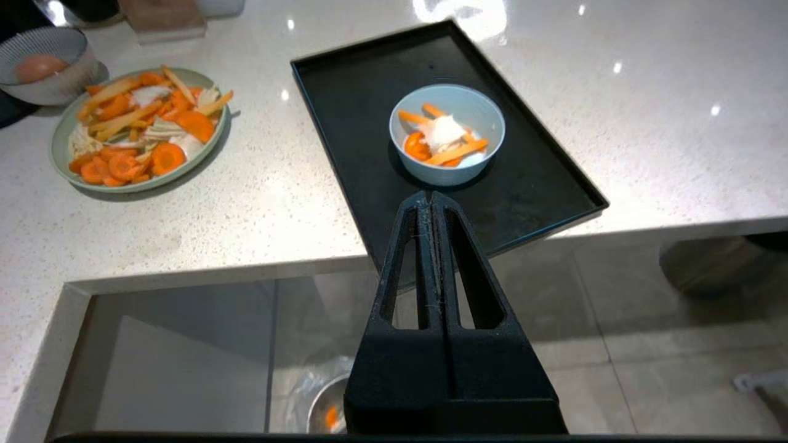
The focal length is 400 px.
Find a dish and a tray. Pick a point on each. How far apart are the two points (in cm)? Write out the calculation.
Dish: pixel (91, 139), depth ≈ 46.0 cm
Tray: pixel (532, 194), depth ≈ 43.7 cm
Gap across the image ≈ 50.6 cm
Depth gap = 46.0 - 43.7 = 2.3 cm
Total distance = √(gap across the image² + depth gap²) = √(50.6² + 2.3²) = 50.7 cm
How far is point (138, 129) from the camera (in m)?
0.473
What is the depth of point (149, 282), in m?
0.420
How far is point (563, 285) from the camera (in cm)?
126.2
